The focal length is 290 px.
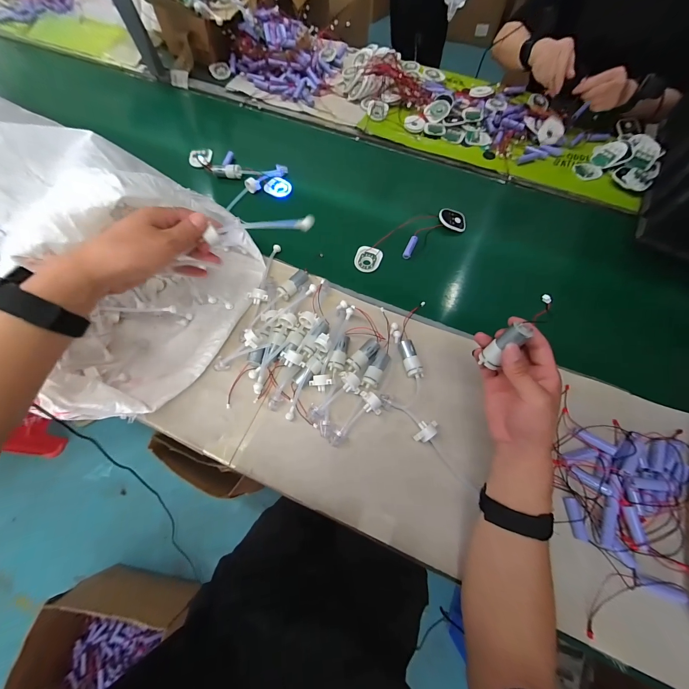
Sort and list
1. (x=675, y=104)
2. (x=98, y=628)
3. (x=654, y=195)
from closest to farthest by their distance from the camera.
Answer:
(x=654, y=195)
(x=675, y=104)
(x=98, y=628)

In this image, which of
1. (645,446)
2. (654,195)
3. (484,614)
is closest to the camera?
(484,614)

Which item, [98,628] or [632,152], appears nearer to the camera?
[632,152]

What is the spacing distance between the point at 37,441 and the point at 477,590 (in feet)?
5.201

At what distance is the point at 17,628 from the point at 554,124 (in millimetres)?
2240

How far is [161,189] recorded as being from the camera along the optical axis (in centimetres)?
40.5

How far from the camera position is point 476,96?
0.763m

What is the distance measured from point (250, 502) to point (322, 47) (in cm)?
155.4

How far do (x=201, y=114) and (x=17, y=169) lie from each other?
2.481ft

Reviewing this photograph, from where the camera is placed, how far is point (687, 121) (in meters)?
0.658

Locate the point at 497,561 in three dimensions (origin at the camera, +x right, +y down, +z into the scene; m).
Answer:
(0.169, 0.238, 0.323)

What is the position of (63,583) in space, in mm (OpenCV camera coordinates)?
(-1047, 891, 1094)

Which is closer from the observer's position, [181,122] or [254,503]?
[181,122]

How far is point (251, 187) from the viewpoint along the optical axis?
646 mm

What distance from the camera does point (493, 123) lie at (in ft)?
2.327

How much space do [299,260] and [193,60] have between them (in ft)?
2.273

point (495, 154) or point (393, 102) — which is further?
point (393, 102)

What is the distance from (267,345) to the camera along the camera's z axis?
0.471 meters

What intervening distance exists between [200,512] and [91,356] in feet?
3.038

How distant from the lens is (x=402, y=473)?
16.69 inches

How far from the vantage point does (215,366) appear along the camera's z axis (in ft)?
1.588

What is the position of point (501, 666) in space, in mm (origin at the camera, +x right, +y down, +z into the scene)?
(160, 329, 300)

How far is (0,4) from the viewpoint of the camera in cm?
98.6
